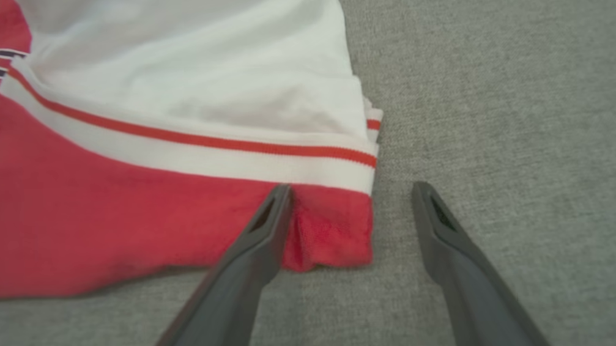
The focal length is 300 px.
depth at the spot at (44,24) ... 14.1 cm
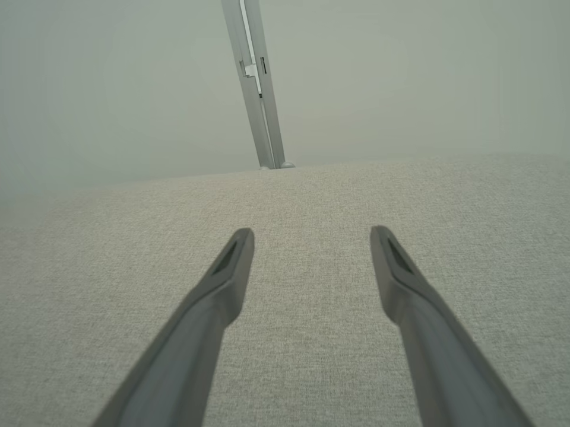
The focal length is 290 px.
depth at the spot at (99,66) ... 72.2 cm
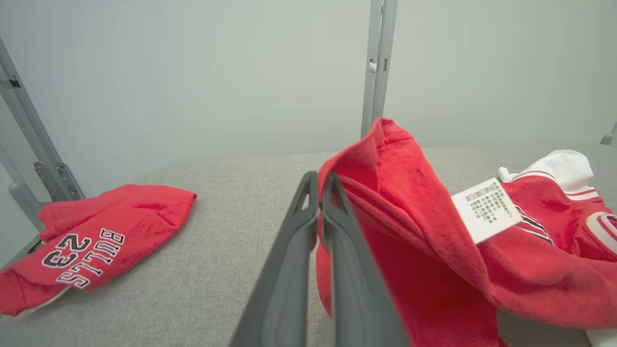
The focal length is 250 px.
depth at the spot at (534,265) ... 13.2 cm
